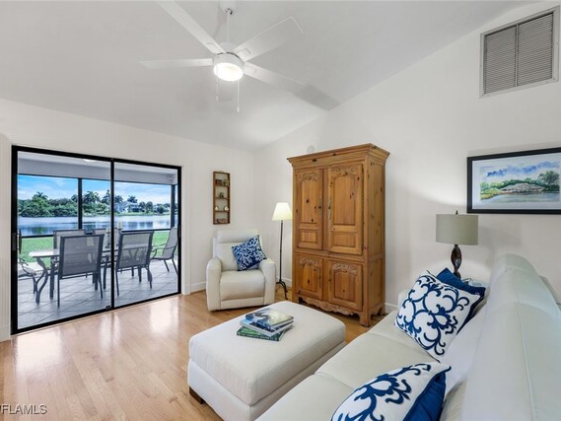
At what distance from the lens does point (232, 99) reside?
3.16 metres

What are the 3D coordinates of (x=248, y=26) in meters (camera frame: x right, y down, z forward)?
(-0.25, -1.54, 2.15)

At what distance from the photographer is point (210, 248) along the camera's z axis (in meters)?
4.36

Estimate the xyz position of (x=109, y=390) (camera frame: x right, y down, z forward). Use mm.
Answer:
(-1235, 1316, 1938)

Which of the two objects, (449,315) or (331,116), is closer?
(449,315)

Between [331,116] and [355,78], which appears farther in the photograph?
[331,116]

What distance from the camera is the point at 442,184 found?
110 inches

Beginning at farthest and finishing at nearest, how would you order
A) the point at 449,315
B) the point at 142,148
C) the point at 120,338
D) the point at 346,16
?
the point at 142,148 > the point at 120,338 > the point at 346,16 > the point at 449,315

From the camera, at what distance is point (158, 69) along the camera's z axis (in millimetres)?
2544

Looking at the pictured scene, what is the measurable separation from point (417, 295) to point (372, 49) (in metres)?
2.44

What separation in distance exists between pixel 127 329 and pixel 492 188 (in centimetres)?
412

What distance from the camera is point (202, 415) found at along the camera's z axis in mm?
1693

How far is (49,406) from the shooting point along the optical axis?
1806 millimetres

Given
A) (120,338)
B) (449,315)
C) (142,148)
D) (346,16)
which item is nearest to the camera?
(449,315)

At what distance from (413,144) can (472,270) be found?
1552mm

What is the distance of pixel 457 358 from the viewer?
3.71ft

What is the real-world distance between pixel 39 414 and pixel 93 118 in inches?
114

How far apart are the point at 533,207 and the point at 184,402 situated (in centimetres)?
335

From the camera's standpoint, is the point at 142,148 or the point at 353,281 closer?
the point at 353,281

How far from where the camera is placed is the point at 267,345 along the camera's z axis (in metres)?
1.64

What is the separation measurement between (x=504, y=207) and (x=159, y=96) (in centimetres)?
384

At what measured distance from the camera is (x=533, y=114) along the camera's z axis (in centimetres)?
227

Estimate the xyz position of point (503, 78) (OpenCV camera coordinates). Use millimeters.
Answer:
(2219, -1312, 2421)
